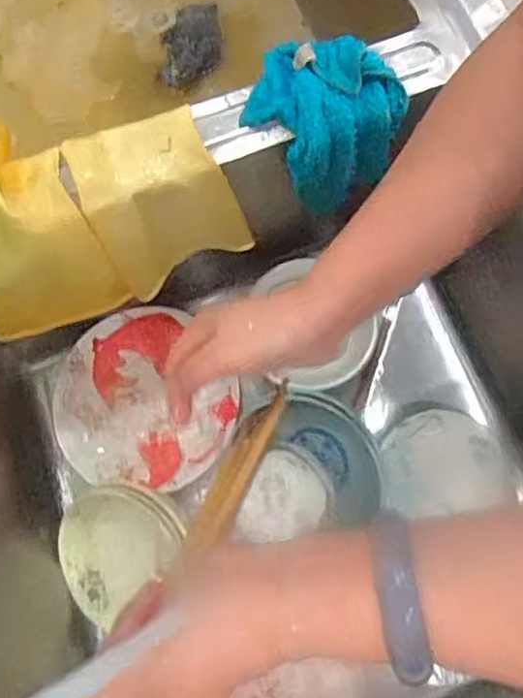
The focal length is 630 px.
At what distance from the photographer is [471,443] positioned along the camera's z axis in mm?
706

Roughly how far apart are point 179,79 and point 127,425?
1.477 feet

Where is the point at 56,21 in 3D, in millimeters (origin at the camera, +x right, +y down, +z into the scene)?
(-294, -471, 851)

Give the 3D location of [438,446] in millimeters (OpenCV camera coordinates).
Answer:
(197, 101, 708)

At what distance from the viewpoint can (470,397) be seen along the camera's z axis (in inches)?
28.49

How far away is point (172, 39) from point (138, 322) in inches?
15.79

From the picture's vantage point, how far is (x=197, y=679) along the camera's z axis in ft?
1.050

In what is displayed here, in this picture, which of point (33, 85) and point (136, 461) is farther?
point (33, 85)

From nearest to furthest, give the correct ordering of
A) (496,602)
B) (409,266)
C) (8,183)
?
1. (496,602)
2. (409,266)
3. (8,183)

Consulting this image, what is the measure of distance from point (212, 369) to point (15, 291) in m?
0.204

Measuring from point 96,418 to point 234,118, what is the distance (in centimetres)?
38.3

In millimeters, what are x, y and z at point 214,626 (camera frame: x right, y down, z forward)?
(-20, 124, 320)

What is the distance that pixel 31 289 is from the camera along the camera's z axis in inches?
20.32

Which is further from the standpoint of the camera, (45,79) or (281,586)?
(45,79)

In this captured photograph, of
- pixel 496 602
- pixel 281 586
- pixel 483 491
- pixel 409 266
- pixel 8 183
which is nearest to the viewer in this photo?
pixel 496 602

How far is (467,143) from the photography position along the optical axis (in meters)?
0.342

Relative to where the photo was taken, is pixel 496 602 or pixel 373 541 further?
pixel 373 541

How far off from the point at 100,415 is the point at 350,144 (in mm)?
414

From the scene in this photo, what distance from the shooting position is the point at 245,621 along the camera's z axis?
1.056 ft

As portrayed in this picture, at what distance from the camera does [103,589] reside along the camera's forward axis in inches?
27.59

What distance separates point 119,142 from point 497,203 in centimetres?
30.0

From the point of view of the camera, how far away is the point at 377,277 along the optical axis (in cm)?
38.1

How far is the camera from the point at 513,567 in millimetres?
298
